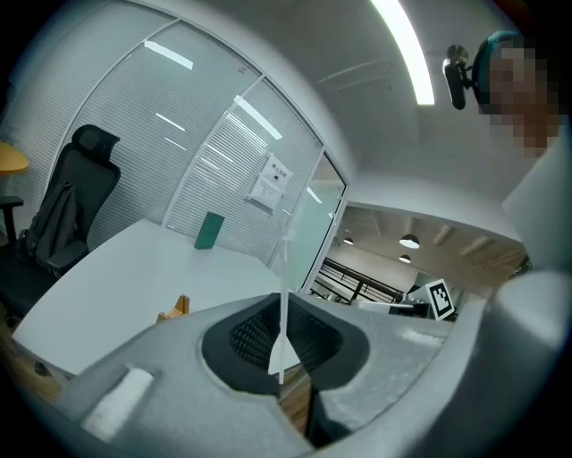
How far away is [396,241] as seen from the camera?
4.453 m

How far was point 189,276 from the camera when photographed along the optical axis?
1.606 feet

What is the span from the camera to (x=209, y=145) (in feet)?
2.907

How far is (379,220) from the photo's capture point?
444.1cm

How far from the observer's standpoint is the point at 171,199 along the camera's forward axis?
2.664 ft

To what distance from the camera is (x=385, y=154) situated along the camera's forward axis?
6.723ft

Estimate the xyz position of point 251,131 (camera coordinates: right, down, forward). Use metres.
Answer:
(-0.293, -0.862, 1.057)

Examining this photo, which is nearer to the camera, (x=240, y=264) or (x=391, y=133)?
(x=240, y=264)

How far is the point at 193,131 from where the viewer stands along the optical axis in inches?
30.81

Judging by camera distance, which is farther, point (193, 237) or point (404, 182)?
point (404, 182)

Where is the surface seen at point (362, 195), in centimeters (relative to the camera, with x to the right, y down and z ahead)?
(136.5, -53.2, 212.4)

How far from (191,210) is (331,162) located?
1922 mm

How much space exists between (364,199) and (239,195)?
79.03 inches

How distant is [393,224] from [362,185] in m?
3.393

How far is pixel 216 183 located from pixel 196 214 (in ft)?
0.964

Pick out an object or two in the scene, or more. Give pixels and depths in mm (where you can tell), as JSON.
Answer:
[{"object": "card", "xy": [283, 296]}, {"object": "holder", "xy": [174, 309], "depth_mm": 268}]

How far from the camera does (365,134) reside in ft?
6.858

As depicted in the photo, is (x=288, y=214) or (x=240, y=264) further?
(x=288, y=214)
